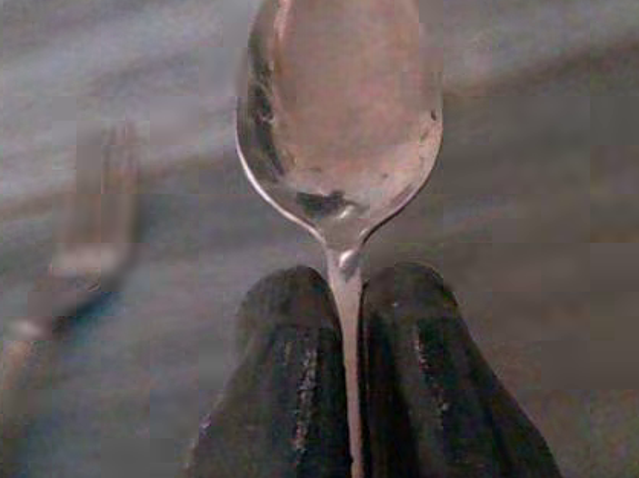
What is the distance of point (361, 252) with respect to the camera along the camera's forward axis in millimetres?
117

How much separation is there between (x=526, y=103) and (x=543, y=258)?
0.160ft

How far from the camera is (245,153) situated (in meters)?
0.126

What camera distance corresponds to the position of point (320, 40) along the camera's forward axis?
0.413 ft

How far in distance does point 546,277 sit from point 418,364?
5.4 centimetres

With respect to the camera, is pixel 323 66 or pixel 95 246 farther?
pixel 95 246

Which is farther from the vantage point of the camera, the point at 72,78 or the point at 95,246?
the point at 72,78

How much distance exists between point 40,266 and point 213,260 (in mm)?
54

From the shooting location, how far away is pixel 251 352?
2.95 inches

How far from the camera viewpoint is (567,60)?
15.7cm

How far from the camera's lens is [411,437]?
6.5 centimetres

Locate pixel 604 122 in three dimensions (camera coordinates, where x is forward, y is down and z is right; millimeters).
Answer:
(138, -25, 62)

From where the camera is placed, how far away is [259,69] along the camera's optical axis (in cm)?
12.7

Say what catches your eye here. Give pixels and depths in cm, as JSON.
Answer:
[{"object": "spoon", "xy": [337, 84], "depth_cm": 12.4}]

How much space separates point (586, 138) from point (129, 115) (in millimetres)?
145

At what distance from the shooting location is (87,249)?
0.533 feet

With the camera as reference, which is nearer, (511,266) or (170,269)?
(511,266)

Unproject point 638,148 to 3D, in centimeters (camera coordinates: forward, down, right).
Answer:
(13.0, -1.8, 6.5)
